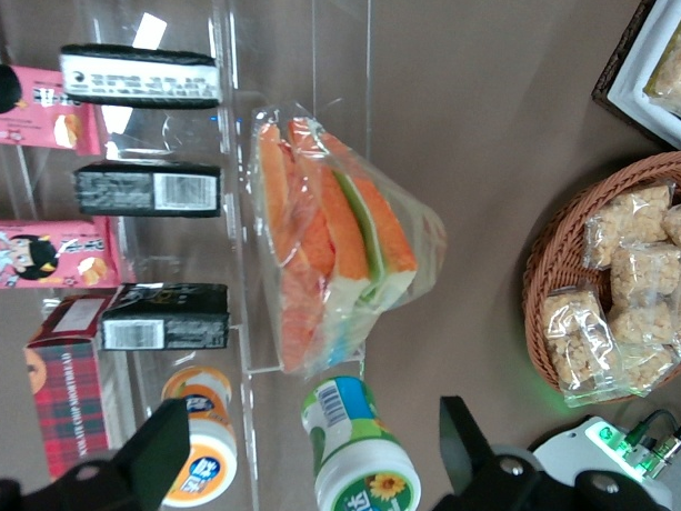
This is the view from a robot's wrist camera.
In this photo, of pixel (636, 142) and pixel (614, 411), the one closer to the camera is pixel (636, 142).
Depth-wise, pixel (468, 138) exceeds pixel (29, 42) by 10.2 centimeters.
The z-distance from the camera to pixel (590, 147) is 45.2 centimeters.
